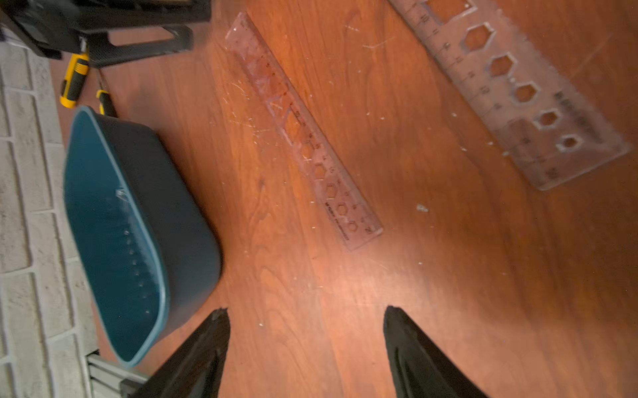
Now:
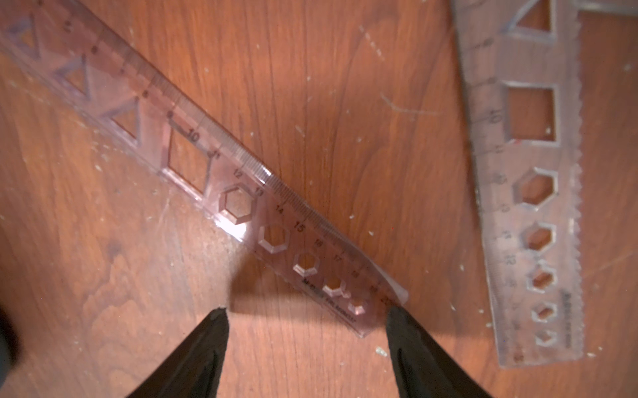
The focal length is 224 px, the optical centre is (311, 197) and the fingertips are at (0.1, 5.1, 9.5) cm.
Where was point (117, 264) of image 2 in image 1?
[262, 192]
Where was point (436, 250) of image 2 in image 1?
[428, 110]
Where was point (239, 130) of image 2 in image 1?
[305, 97]
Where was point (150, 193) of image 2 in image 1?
[274, 145]
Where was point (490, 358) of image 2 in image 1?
[527, 186]
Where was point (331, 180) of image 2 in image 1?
[351, 99]
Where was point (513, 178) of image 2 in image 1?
[456, 40]
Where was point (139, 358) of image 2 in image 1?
[274, 255]
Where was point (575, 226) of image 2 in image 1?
[528, 44]
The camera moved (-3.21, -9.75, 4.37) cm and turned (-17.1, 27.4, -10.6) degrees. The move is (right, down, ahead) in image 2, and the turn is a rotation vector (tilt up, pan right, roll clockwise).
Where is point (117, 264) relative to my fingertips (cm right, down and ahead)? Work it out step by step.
In image 1: (262, 192)
Lens distortion: small
Without the rotation = (262, 192) rotated by (17.1, -27.4, 10.6) degrees = (126, 85)
Disparity in y = 85 - 264 = -179 px
Pixels from centre = 85 - 197 = -112 px
Depth = (focal length * move down - pixels from centre * move ahead) / disparity = (224 * (-9.75) - (-112) * 4.37) / (-179) = (-2184 - (-489.44)) / (-179) = -1694.56 / (-179) = 9.5 cm
Right of the camera = (x - centre x) * depth / focal length = (117 - 311) * 9.5 / 224 = -8.2 cm
Down from the camera = (y - centre y) * depth / focal length = (264 - 197) * 9.5 / 224 = 2.8 cm
Offset = (right, down, depth) - fingertips = (-8.2, 2.8, 9.5) - (0.1, 5.1, 9.5) = (-8.3, -2.3, 0.0) cm
Between the fingers? no
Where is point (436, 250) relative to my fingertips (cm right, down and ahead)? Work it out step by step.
In image 1: (428, 110)
Lens distortion: small
Without the rotation = (428, 110) rotated by (17.1, -27.4, 10.6) degrees = (339, 55)
Disparity in y = 55 - 250 = -195 px
Pixels from centre = 55 - 197 = -142 px
Depth = (focal length * move down - pixels from centre * move ahead) / disparity = (224 * (-9.75) - (-142) * 4.37) / (-195) = (-2184 - (-620.54)) / (-195) = -1563.46 / (-195) = 8.0 cm
Right of the camera = (x - centre x) * depth / focal length = (436 - 311) * 8.0 / 224 = 4.5 cm
Down from the camera = (y - centre y) * depth / focal length = (250 - 197) * 8.0 / 224 = 1.9 cm
Offset = (right, down, depth) - fingertips = (4.5, 1.9, 8.0) - (0.1, 5.1, 9.5) = (4.4, -3.2, -1.5) cm
Between the fingers? no
